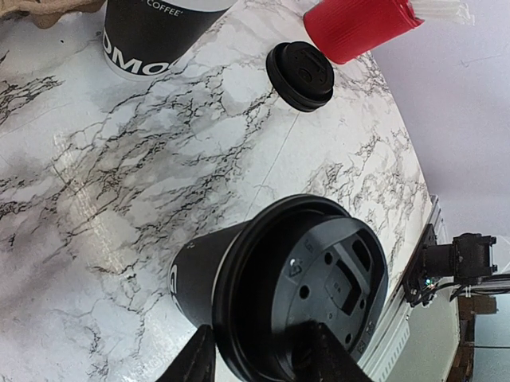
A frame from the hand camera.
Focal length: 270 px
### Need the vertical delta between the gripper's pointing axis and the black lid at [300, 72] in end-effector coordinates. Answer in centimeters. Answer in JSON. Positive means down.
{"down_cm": -9.8}

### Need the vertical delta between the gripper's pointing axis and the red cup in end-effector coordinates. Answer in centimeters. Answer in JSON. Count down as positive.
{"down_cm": -16.9}

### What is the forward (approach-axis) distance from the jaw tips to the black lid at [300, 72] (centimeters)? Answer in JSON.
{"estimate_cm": 23.7}

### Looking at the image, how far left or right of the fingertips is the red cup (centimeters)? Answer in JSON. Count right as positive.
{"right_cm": 11.5}

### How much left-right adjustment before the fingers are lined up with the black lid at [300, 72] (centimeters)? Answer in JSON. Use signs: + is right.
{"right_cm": 4.2}

